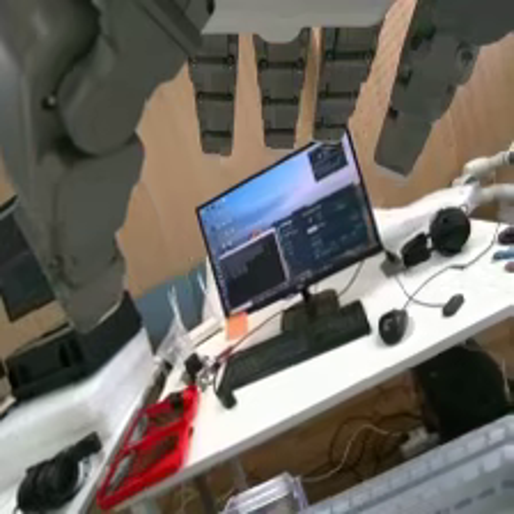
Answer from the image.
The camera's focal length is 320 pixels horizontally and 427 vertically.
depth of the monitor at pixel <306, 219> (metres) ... 1.016
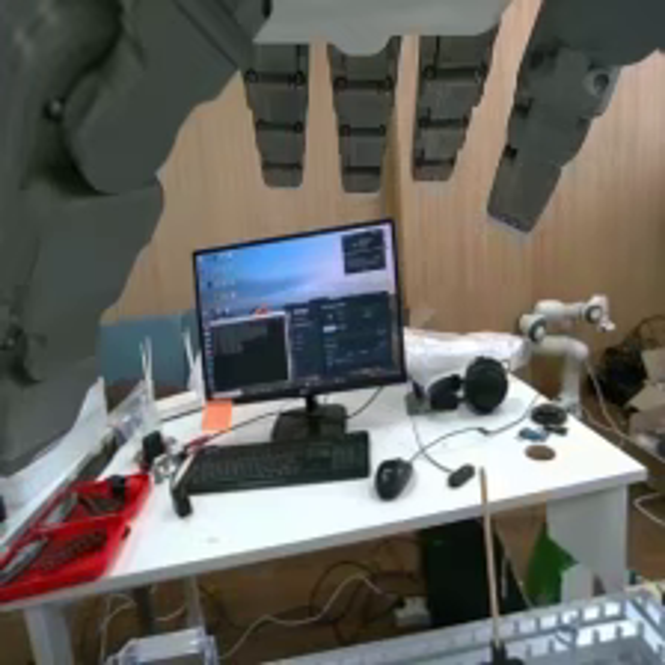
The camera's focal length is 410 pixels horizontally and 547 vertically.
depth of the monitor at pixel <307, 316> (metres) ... 1.074
